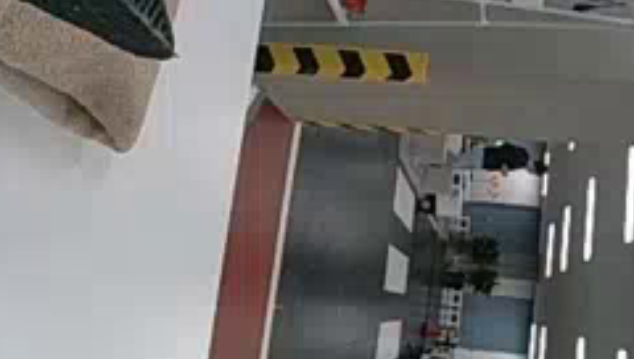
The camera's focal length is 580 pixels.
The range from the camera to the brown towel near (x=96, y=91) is 0.39 m.
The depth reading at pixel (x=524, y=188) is 12.71 m.
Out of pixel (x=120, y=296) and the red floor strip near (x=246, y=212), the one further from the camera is the red floor strip near (x=246, y=212).
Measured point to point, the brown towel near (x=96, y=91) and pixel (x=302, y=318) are 3.44 m apart.
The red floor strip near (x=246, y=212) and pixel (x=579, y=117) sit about 1.58 m from each other.
